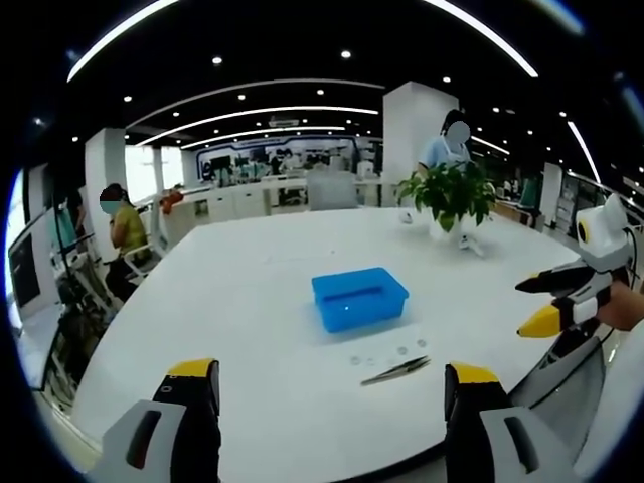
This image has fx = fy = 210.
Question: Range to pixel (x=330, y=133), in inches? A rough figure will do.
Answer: Depth: 190 inches.

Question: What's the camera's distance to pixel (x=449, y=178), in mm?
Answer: The depth is 639 millimeters.

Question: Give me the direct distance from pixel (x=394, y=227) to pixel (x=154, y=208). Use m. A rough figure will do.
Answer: That's roughly 1.89 meters.

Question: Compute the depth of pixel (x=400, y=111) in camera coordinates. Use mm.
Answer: Around 2741 millimeters.

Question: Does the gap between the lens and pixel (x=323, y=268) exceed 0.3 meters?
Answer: Yep.

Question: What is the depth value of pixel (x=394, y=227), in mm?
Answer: Roughly 909 millimeters.

